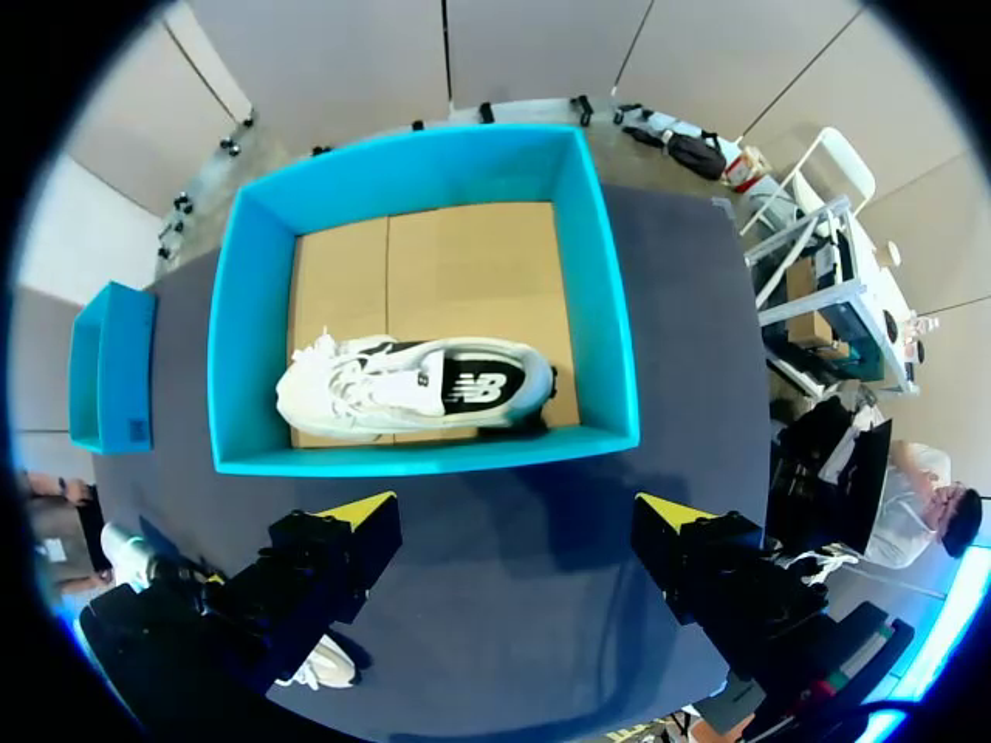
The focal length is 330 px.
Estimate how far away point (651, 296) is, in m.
0.387
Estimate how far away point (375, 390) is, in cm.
25.6
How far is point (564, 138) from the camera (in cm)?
25.6
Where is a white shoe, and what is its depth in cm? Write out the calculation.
Location: (411, 389)
Edge pixels: (414, 433), (417, 341)
Span in the image = sqrt((417 - 414)**2 + (433 - 341)**2) = 92 px
True span ~ 7.6 cm
Distance = focal length * true span / span in the image = 330 * 7.6 / 92 = 27.3 cm
